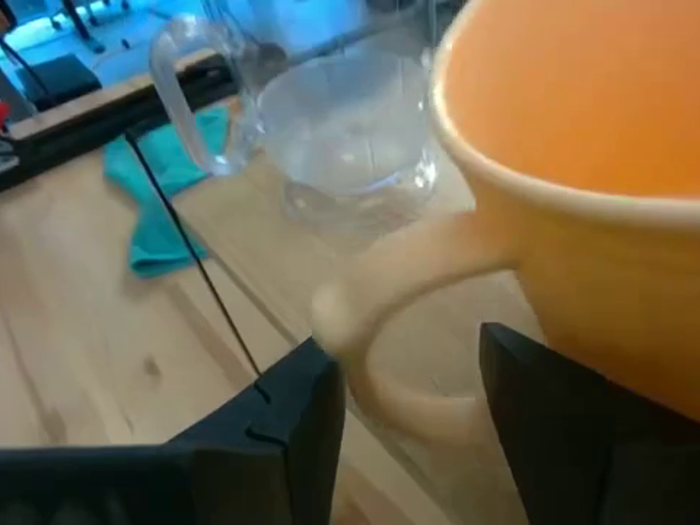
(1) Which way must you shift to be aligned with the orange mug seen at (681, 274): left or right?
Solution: right
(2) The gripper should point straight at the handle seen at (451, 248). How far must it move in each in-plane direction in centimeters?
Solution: 0.2 cm to the right, 3.0 cm up
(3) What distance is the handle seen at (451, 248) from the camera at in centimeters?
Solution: about 8.0 cm
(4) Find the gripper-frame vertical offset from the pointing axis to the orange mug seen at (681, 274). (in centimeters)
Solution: 3.3 cm up
